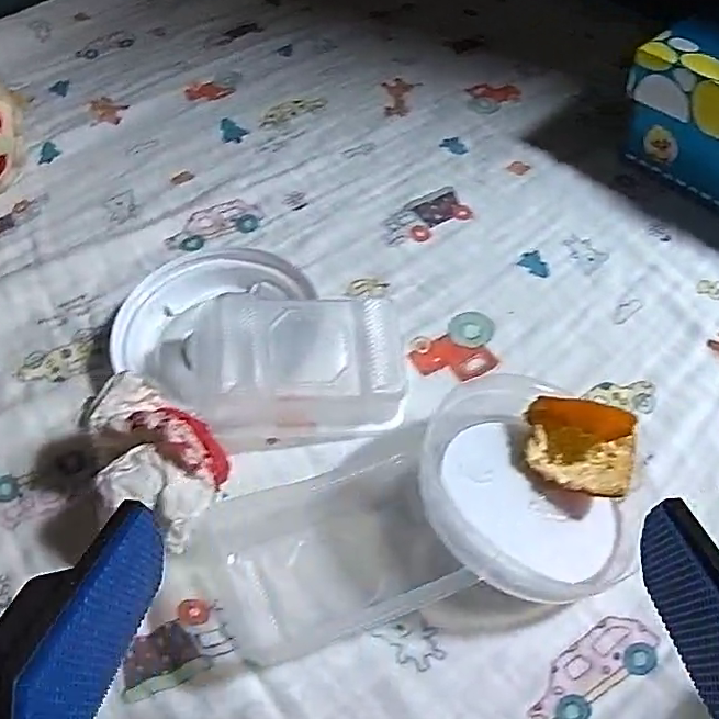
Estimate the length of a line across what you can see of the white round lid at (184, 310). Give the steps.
True span: about 9.1 cm
Endpoints: (109, 351), (281, 259)
Span in pixels = sqrt((281 - 109)^2 + (351 - 259)^2) = 195 px
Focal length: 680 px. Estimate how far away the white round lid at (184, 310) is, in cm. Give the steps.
Distance = focal length * true span / span in pixels = 680 * 9.1 / 195 = 31.7 cm
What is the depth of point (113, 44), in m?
0.510
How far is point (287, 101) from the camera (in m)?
0.446
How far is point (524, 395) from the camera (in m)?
0.274
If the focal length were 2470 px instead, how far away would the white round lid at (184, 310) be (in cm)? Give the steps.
Distance = focal length * true span / span in pixels = 2470 * 9.1 / 195 = 115.3 cm
